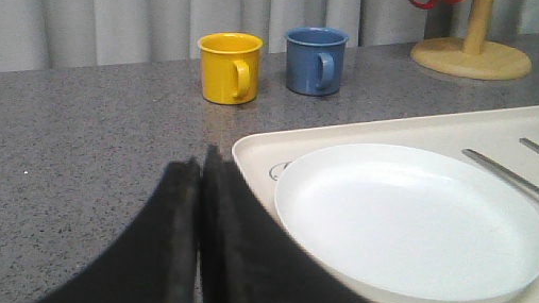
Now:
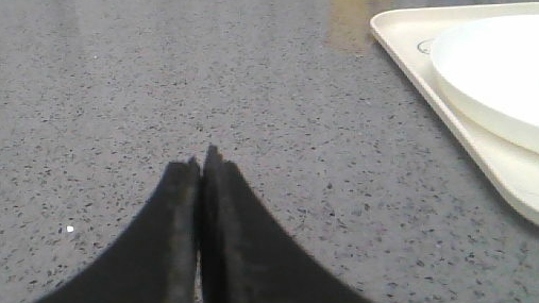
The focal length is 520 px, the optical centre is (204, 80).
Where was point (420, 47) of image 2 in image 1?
[271, 173]
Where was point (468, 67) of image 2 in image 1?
[306, 197]
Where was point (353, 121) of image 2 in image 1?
hidden
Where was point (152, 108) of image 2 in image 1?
[37, 267]
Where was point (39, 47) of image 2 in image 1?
out of view
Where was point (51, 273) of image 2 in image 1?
out of view
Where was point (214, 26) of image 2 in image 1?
[97, 153]
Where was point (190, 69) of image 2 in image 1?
[74, 212]
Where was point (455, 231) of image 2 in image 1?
out of view
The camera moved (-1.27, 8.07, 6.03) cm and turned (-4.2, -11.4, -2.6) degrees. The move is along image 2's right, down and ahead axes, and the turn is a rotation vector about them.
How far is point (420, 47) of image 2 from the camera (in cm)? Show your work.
Same point in image 1: (271, 173)
Lens distortion: small
Without the rotation = (271, 173) rotated by (4.2, 11.4, 2.6) degrees = (375, 143)
Disparity in y = 143 - 47 = 96 px
Pixels from centre = 143 - 80 = 63 px
Depth = (focal length * move down - pixels from centre * move ahead) / disparity = (520 * 8.07 - 63 * 6.03) / 96 = (4196.4 - 379.89) / 96 = 3816.51 / 96 = 39.8 cm
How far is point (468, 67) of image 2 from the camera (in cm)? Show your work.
Same point in image 1: (306, 197)
Lens distortion: small
Without the rotation = (306, 197) rotated by (4.2, 11.4, 2.6) degrees = (412, 170)
Disparity in y = 170 - 67 = 103 px
Pixels from centre = 170 - 80 = 90 px
Depth = (focal length * move down - pixels from centre * move ahead) / disparity = (520 * 8.07 - 90 * 6.03) / 103 = (4196.4 - 542.7) / 103 = 3653.7 / 103 = 35.5 cm
